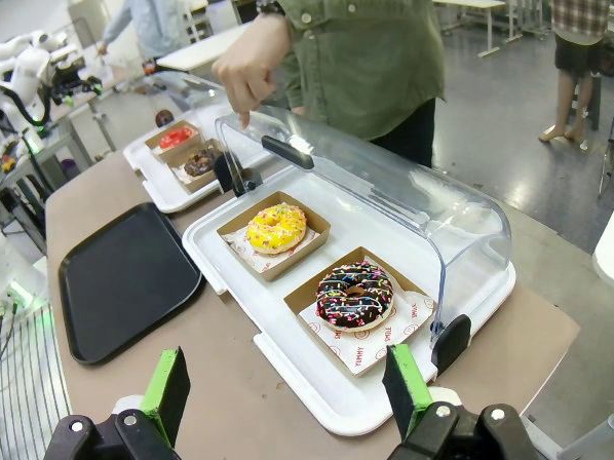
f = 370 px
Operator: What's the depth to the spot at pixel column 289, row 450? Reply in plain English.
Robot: Looks like 13.8 inches.
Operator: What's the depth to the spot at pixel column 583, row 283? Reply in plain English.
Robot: Looks like 49.6 inches.
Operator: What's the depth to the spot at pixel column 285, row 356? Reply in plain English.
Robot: Looks like 16.2 inches.
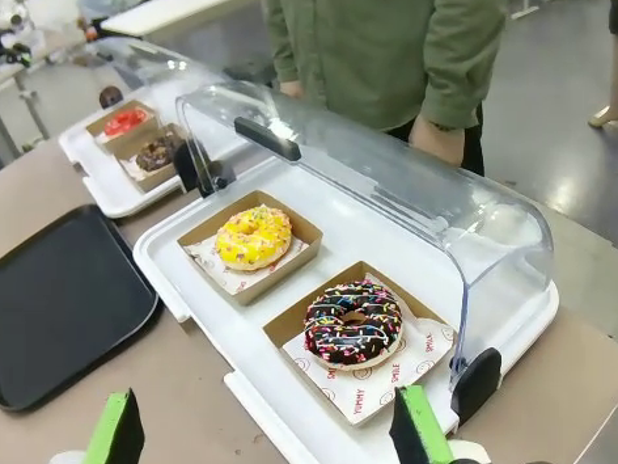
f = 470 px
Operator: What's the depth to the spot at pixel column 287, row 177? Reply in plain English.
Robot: Looks like 27.4 inches.
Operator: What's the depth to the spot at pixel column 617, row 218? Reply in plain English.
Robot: Looks like 63.8 inches.
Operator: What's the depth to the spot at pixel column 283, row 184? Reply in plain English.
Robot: Looks like 27.1 inches.
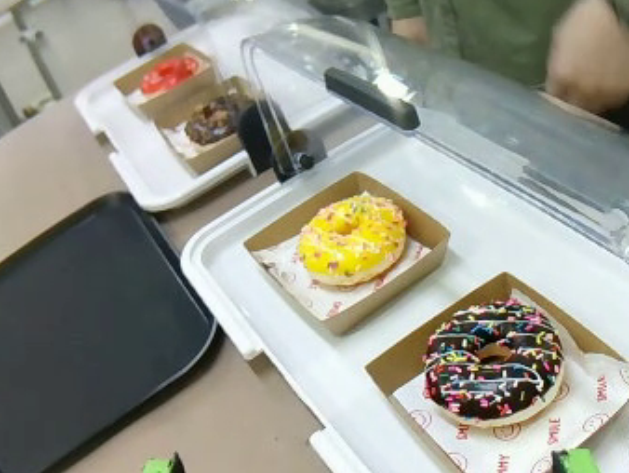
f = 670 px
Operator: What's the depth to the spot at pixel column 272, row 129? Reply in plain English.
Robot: Looks like 26.0 inches.
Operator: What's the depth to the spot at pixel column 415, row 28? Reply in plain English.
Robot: Looks like 33.7 inches.
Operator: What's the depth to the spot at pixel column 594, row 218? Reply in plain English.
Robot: Looks like 11.7 inches.
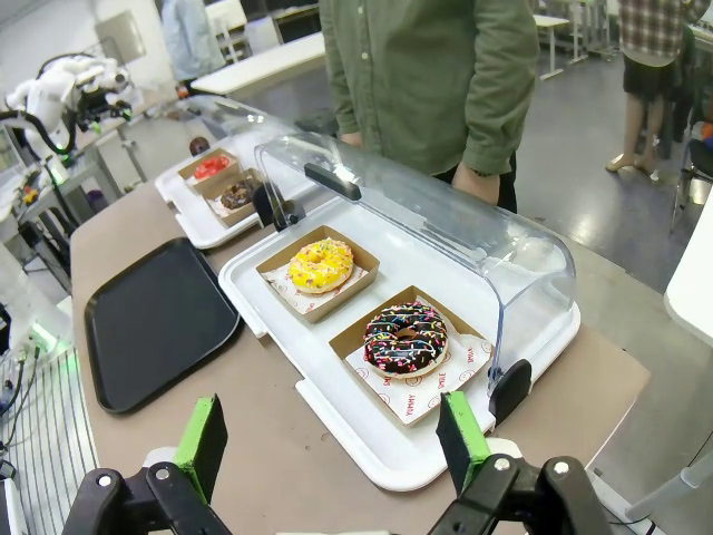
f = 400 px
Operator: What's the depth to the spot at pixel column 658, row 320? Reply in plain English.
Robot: Looks like 50.5 inches.
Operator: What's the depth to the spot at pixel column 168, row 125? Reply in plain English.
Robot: Looks like 131.9 inches.
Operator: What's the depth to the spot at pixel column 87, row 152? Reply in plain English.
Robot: Looks like 68.4 inches.
